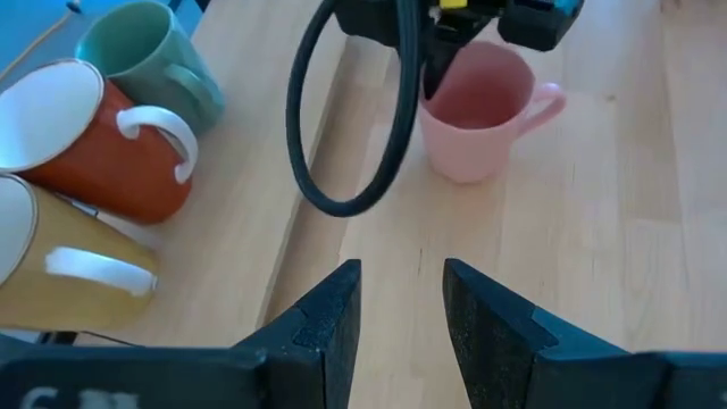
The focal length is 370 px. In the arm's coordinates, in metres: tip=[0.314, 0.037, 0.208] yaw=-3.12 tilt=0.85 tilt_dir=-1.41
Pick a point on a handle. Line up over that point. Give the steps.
Handle: pixel (76, 263)
Going straight down, the gripper lands at: (422, 355)
Gap right in the image ≈ -0.189 m
Gap up in the image ≈ 0.036 m
Image right, in the arm's axes = (cos(yaw), sin(yaw)) = (cos(-3.12), sin(-3.12)) = (-1.000, -0.022)
Image up, in the arm's axes = (-sin(yaw), cos(yaw)) = (0.022, -1.000)
Move = gap right × image right + gap up × image up = -0.189 × (-1.000, -0.022) + 0.036 × (0.022, -1.000) = (0.190, -0.032) m
New position = tip + move = (0.314, 0.037) + (0.190, -0.032) = (0.504, 0.005) m
Distance to move = √(0.190² + (-0.032)²) = 0.193 m
Lined up already (within 0.02 m)? 0.193 ≥ 0.02, so no
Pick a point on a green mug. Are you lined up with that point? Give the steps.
Green mug: pixel (134, 44)
Going straight down, the gripper lands at: (422, 355)
Gap right in the image ≈ -0.237 m
Gap up in the image ≈ 0.252 m
Image right, in the arm's axes = (cos(yaw), sin(yaw)) = (cos(-3.12), sin(-3.12)) = (-1.000, -0.022)
Image up, in the arm's axes = (-sin(yaw), cos(yaw)) = (0.022, -1.000)
Move = gap right × image right + gap up × image up = -0.237 × (-1.000, -0.022) + 0.252 × (0.022, -1.000) = (0.243, -0.247) m
New position = tip + move = (0.314, 0.037) + (0.243, -0.247) = (0.557, -0.210) m
Distance to move = √(0.243² + (-0.247)²) = 0.346 m
Lined up (within 0.02 m)? 0.346 ≥ 0.02, so no
